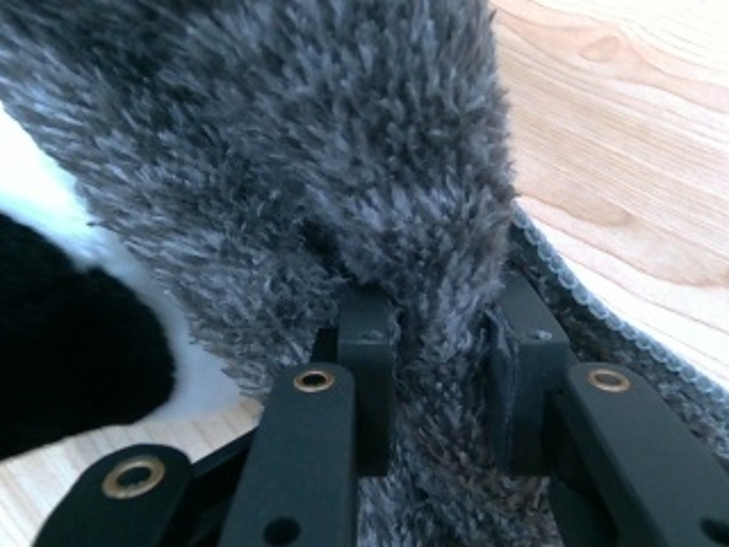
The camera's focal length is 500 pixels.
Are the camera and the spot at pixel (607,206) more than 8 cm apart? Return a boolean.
True
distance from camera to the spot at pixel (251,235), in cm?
9.8 cm.
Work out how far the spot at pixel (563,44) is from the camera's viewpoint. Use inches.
7.4 in.
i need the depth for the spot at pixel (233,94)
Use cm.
8.9 cm.
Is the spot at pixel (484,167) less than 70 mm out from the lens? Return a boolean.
False
